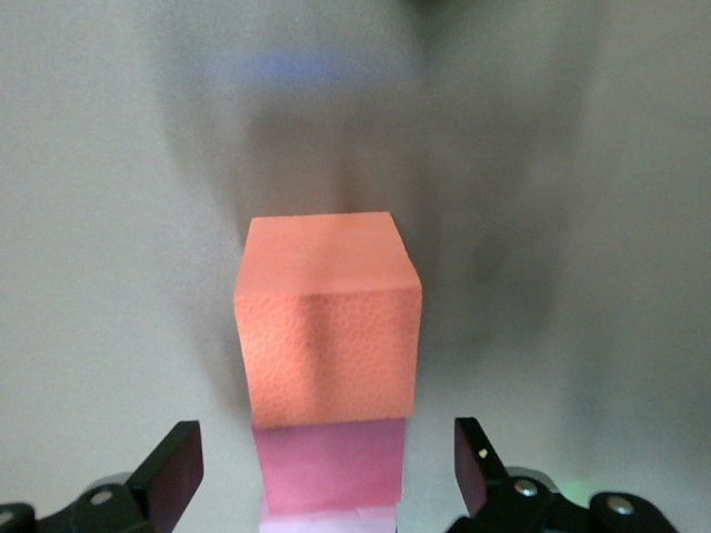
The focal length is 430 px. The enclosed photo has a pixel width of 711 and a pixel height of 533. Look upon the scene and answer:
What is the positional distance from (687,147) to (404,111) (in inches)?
4.88

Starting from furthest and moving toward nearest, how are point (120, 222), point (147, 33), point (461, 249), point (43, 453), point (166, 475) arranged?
1. point (43, 453)
2. point (461, 249)
3. point (120, 222)
4. point (147, 33)
5. point (166, 475)

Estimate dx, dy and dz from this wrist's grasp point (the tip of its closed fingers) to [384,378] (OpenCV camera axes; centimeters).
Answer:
(2.0, -2.4, -2.2)

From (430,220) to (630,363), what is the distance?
0.508ft

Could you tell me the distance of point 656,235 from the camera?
203mm

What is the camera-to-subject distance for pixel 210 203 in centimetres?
17.5

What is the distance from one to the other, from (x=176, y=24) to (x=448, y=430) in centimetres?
23.8

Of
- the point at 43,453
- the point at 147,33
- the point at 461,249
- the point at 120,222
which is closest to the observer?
the point at 147,33

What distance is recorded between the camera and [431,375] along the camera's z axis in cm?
22.6

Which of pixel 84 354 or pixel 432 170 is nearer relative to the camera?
pixel 432 170

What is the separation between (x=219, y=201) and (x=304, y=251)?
0.162ft

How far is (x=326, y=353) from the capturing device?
13.6 centimetres

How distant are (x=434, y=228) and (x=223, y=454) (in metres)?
0.174

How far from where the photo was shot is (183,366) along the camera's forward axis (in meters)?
0.207

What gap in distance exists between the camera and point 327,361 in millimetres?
137

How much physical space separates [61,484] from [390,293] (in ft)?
0.798

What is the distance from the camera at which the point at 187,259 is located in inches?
7.27

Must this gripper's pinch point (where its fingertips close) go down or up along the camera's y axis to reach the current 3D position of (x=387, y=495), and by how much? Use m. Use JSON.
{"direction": "down", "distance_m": 0.035}

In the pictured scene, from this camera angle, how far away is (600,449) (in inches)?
10.99

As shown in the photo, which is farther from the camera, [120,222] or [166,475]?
[120,222]

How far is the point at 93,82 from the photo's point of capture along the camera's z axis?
151 mm

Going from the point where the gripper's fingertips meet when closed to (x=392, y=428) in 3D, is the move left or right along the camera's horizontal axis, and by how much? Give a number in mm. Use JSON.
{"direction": "right", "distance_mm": 23}

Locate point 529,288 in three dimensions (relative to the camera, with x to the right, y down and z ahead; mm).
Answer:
(84, 10, 210)

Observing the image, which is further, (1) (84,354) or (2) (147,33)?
(1) (84,354)

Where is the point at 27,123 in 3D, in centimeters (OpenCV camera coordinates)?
(-12.1, -5.3, 15.5)

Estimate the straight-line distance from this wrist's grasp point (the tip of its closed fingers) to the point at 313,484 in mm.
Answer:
28

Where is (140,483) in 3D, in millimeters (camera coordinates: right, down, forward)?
(-57, 57, 112)
